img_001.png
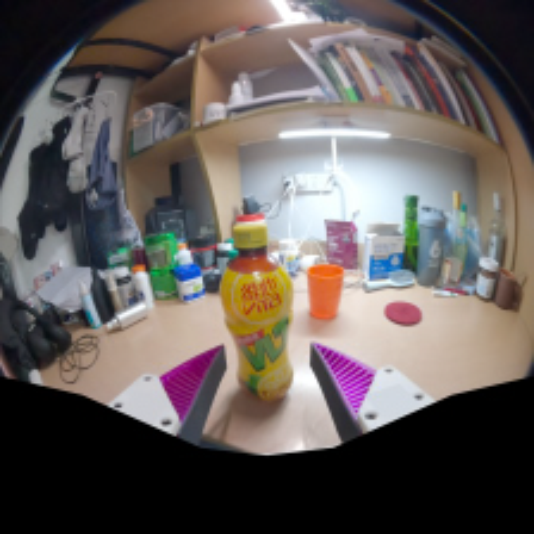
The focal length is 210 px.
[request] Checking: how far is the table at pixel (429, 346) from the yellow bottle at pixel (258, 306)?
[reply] 32.1 cm.
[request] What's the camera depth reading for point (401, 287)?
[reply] 49.0 cm.
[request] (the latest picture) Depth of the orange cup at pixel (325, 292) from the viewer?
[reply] 37.5 cm.
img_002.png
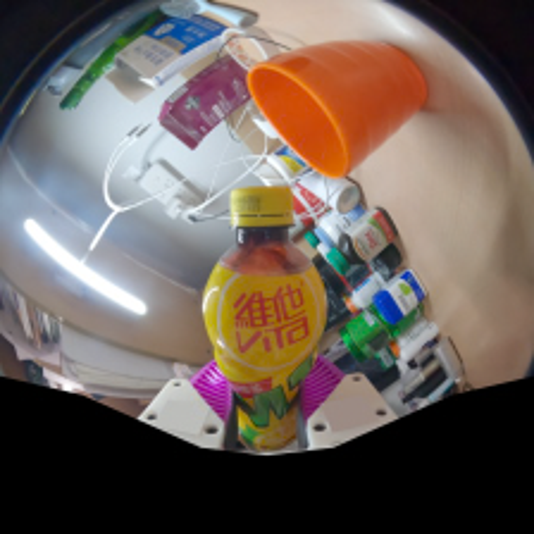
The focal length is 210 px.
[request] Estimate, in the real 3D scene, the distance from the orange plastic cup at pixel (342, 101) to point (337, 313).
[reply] 56.2 cm.
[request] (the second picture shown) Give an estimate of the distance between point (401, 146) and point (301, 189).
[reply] 29.9 cm.
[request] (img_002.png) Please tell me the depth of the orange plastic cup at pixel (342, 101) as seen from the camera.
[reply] 5.2 cm.
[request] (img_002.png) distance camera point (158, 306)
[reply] 42.2 cm.
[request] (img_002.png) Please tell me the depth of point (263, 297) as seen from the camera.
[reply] 7.0 cm.
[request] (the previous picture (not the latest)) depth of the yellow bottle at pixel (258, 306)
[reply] 16.4 cm.
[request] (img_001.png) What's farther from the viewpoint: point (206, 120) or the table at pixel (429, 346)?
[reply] Point (206, 120).
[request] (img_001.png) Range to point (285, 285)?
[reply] 17.6 cm.
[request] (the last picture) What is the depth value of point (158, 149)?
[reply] 40.6 cm.
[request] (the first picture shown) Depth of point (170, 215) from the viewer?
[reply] 65.5 cm.
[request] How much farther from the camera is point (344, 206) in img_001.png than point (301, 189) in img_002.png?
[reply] 33.3 cm.
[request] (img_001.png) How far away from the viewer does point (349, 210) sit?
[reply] 75.7 cm.
